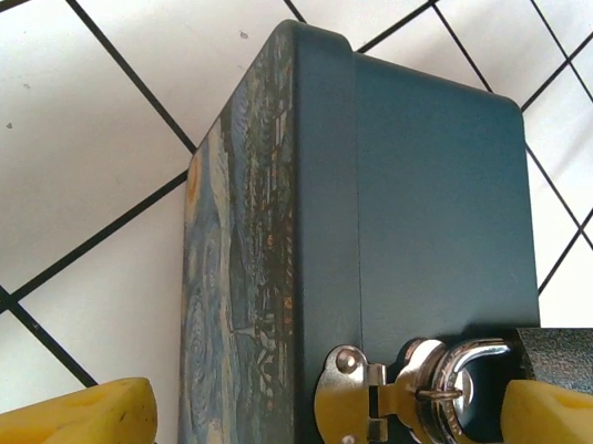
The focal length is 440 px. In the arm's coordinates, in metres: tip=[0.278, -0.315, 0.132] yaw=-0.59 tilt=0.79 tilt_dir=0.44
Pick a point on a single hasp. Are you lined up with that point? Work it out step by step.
Single hasp: at (353, 405)
Going straight down, the gripper lands at: (329, 401)
Gap right in the image ≈ 0.000 m
Gap up in the image ≈ 0.001 m
Image right, in the arm's axes = (cos(yaw), sin(yaw)) = (cos(-0.59), sin(-0.59)) = (0.831, -0.556)
Image up, in the arm's axes = (-sin(yaw), cos(yaw)) = (0.556, 0.831)
Move = gap right × image right + gap up × image up = 0.000 × (0.831, -0.556) + 0.001 × (0.556, 0.831) = (0.001, 0.001) m
New position = tip + move = (0.278, -0.315) + (0.001, 0.001) = (0.279, -0.314) m
Length of the move = √(0.001² + 0.001²) = 0.001 m
Lined up (within 0.02 m)? 0.001 < 0.02, so yes
